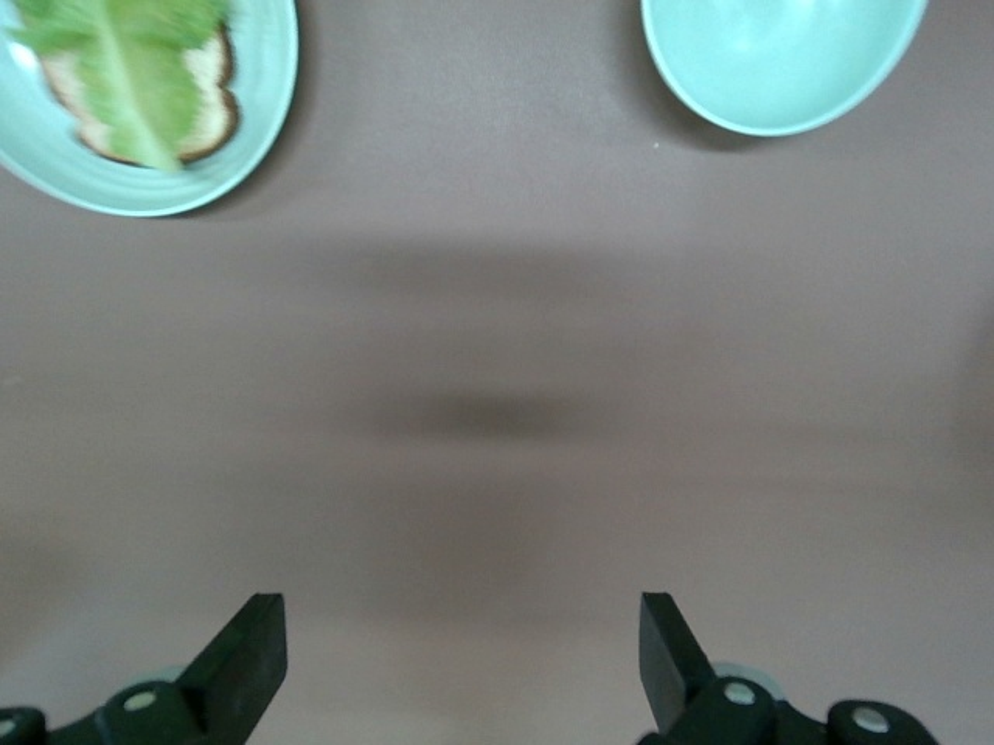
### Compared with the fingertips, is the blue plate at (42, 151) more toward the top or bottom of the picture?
top

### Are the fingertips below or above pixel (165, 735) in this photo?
above

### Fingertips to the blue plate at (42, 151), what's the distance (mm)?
364

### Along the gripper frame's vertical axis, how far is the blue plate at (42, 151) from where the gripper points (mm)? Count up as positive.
176

